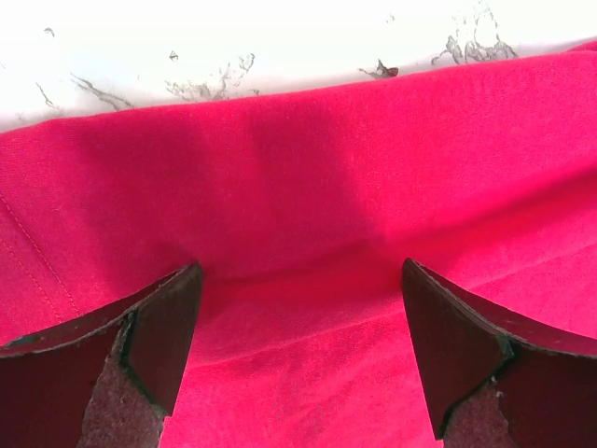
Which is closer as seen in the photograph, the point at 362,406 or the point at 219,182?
the point at 219,182

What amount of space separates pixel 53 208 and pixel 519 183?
0.182m

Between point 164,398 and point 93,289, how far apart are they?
0.179 feet

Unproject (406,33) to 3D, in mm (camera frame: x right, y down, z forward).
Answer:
(39, -73, 138)

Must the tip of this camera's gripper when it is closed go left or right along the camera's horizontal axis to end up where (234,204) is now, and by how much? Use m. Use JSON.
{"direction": "left", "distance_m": 0.024}

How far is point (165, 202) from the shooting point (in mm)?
131

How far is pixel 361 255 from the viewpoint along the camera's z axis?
153mm

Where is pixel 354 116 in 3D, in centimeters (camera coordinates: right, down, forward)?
(1.8, -3.9, 13.1)

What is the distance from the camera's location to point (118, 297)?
140mm

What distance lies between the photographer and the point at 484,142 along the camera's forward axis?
145mm

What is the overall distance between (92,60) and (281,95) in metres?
0.065

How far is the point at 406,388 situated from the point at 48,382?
0.171 m

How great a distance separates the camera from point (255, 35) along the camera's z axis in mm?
129

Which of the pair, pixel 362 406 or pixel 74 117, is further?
pixel 362 406

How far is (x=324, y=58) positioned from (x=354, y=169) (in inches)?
1.68

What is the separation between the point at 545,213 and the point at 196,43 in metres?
0.157

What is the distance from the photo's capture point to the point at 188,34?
12.5 centimetres

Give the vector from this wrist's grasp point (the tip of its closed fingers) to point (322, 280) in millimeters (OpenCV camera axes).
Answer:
(9, 4, 2)

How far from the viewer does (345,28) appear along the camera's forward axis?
5.25 inches

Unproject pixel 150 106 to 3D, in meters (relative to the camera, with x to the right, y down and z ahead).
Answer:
(-0.052, -0.040, 0.123)

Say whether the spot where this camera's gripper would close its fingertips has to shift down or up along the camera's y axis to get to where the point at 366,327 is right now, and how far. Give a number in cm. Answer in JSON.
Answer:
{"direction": "down", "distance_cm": 2.8}

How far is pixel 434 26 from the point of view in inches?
5.45

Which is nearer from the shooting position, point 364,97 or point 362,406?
point 364,97

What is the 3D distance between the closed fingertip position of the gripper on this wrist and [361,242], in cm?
2.8

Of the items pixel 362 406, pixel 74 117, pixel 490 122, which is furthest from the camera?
pixel 362 406

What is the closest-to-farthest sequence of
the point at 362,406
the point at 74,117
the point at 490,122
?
the point at 74,117 < the point at 490,122 < the point at 362,406

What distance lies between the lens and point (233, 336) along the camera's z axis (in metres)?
0.149
